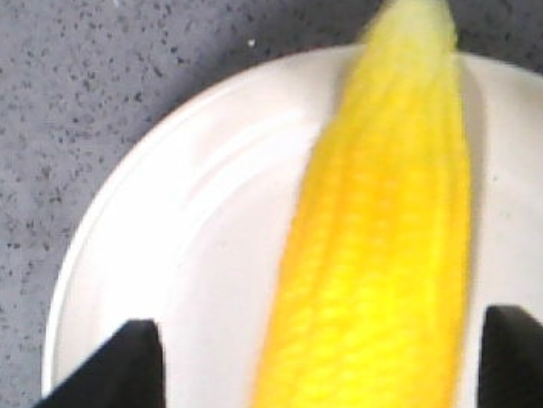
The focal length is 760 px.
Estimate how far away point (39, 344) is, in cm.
23.8
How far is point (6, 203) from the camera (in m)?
0.240
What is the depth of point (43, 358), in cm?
23.7
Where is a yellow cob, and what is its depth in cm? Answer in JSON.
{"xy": [356, 381], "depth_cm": 14.9}
